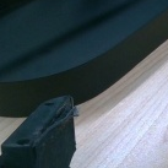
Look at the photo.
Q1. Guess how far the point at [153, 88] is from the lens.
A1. 17 centimetres

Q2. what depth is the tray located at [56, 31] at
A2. 24 centimetres

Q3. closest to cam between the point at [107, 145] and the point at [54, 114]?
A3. the point at [54, 114]

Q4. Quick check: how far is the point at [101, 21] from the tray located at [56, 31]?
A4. 4 centimetres

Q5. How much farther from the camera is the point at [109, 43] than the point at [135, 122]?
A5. 6 centimetres

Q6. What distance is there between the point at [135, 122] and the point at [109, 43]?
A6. 8 centimetres

